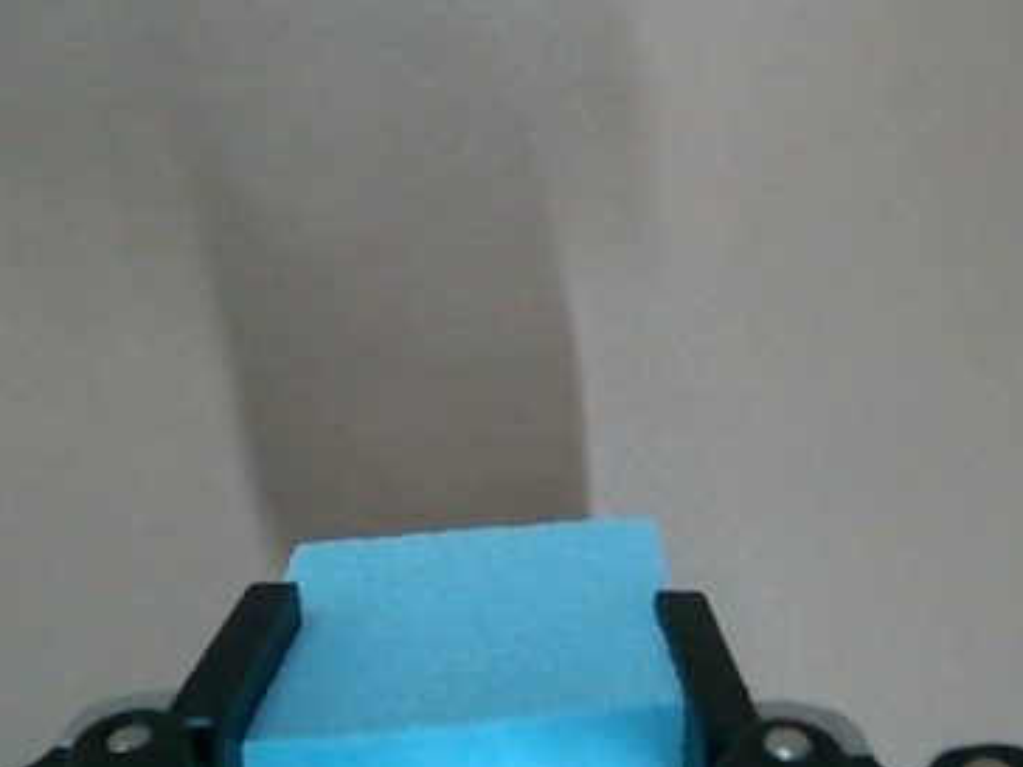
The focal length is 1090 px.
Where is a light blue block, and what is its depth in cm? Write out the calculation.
Location: (465, 743)
Edge pixels: (254, 730), (681, 730)
Apparent span = 681 - 254 = 427 px
True span: about 5.2 cm
Depth = focal length * true span / apparent span = 1090 * 5.2 / 427 = 13.3 cm
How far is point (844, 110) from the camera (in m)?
0.226
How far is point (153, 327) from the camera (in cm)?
21.9
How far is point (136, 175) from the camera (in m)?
0.215
